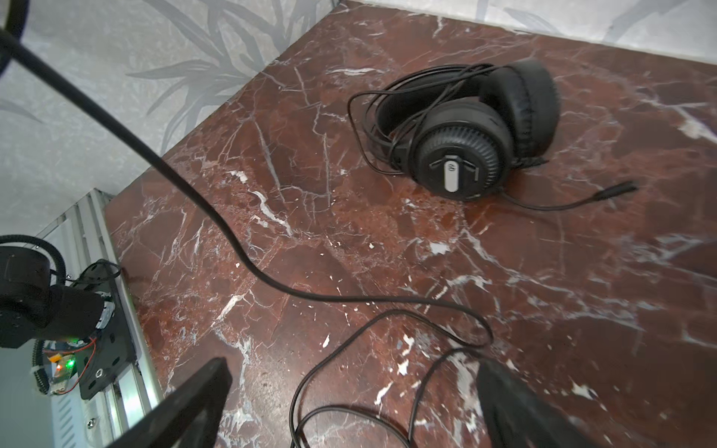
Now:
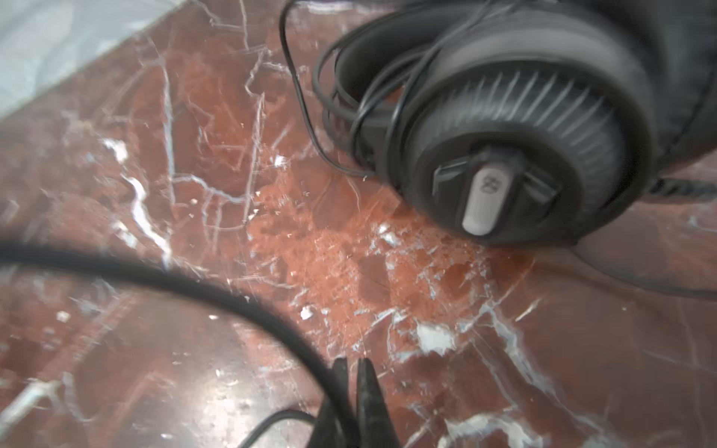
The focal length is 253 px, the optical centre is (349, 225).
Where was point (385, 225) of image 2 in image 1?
[409, 198]
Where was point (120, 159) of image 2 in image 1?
[243, 181]
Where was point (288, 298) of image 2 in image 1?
[361, 240]
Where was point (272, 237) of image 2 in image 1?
[347, 212]
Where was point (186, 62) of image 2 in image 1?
[270, 117]
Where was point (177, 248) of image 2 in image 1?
[293, 224]
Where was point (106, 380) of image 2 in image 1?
[271, 289]
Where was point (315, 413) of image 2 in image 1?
[383, 286]
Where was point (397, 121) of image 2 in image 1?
[411, 145]
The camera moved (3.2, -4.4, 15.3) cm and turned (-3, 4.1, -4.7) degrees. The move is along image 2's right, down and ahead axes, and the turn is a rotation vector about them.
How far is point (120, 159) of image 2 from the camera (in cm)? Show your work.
Match in image 1: (243, 181)
Lens distortion: small
Corrected for the turn = (243, 181) rotated by (3, -4.1, 4.7) degrees = (224, 156)
Disparity in x = 224 - 120 = 104 px
Pixels from centre = 224 - 349 = -125 px
Depth = (focal length * move right - pixels from centre * move ahead) / disparity = (253 * 3.2 - (-125) * 15.3) / 104 = (809.6 - (-1912.5)) / 104 = 2722.1 / 104 = 26.2 cm
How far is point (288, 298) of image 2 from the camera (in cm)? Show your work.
Match in image 1: (361, 240)
Lens distortion: small
Corrected for the turn = (361, 240) rotated by (3, -4.1, 4.7) degrees = (342, 227)
Disparity in y = 227 - 298 = -71 px
Pixels from centre = 227 - 225 = 2 px
Depth = (focal length * move down - pixels from centre * move ahead) / disparity = (253 * (-4.4) - 2 * 15.3) / (-71) = (-1113.2 - 30.6) / (-71) = -1143.8 / (-71) = 16.1 cm
